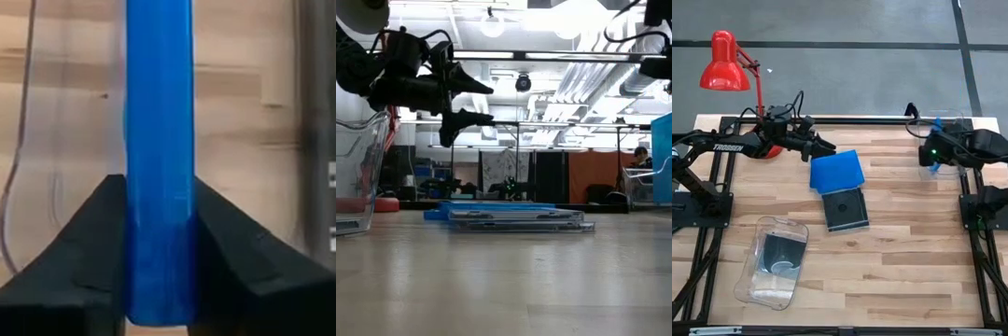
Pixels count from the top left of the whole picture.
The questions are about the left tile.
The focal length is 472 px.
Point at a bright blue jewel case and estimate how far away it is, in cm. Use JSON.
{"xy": [154, 53], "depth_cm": 9.3}
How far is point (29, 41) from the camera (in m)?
0.30
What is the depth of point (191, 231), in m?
0.08
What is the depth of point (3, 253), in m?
0.27
